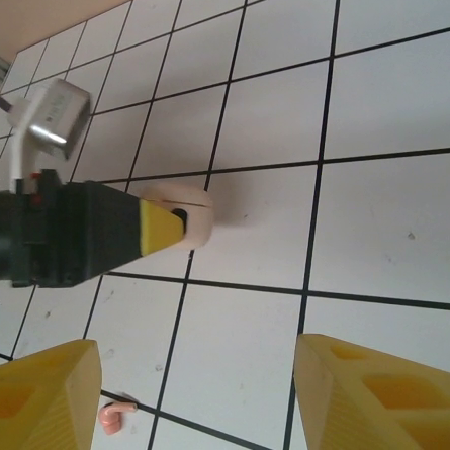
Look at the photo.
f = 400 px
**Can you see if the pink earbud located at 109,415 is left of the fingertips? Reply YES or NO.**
YES.

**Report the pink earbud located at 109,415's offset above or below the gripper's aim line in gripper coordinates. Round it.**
Down by 0.21 metres.

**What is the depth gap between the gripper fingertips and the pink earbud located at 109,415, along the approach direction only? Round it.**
Around 0.14 metres.

